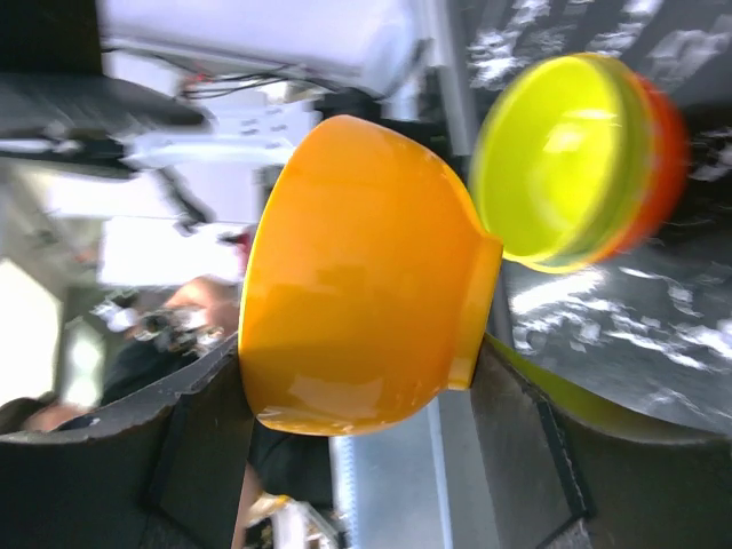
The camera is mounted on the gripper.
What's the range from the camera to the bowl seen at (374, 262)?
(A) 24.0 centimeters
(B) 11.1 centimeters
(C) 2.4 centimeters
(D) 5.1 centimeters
(B) 11.1 centimeters
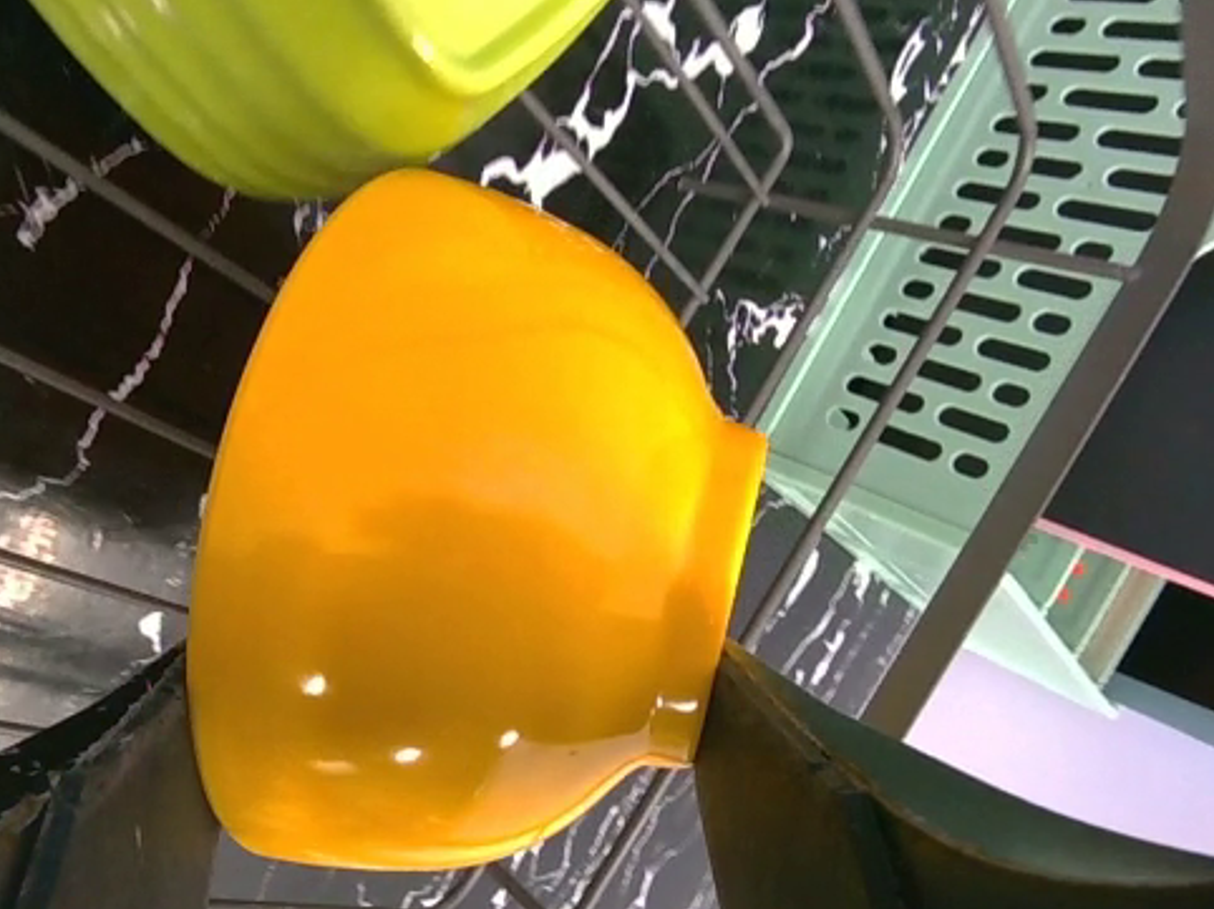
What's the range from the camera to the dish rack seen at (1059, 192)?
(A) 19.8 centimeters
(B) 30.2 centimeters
(B) 30.2 centimeters
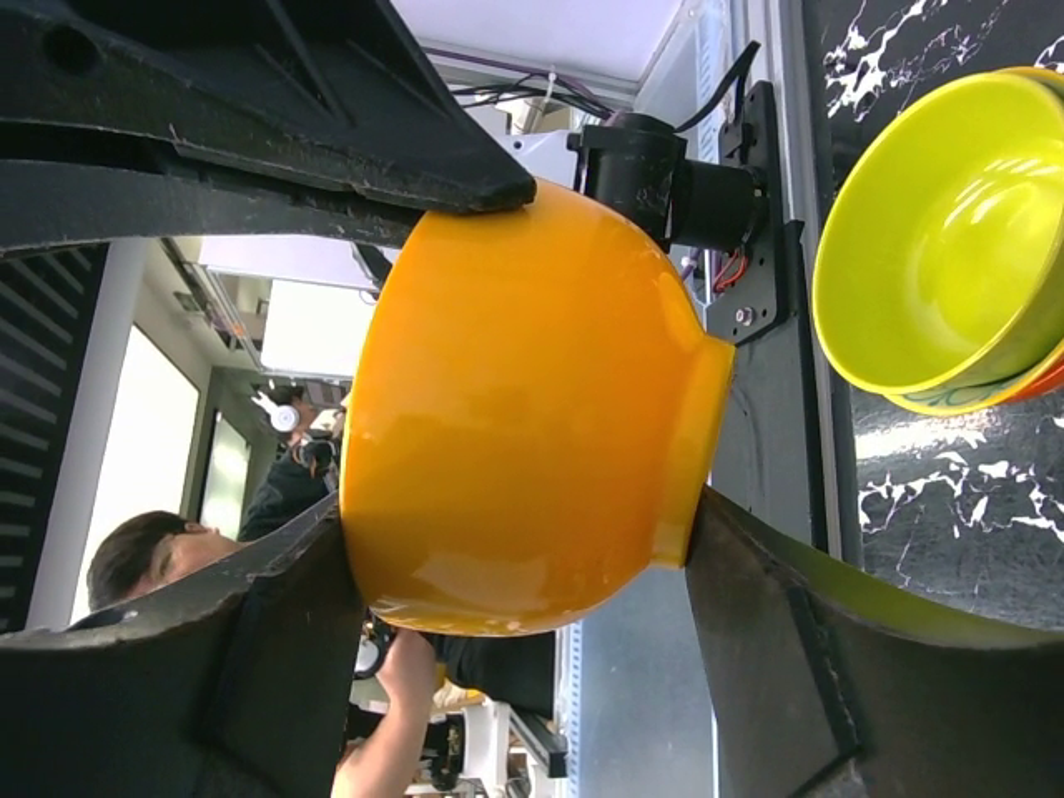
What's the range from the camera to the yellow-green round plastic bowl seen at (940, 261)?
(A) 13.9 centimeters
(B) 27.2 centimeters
(B) 27.2 centimeters
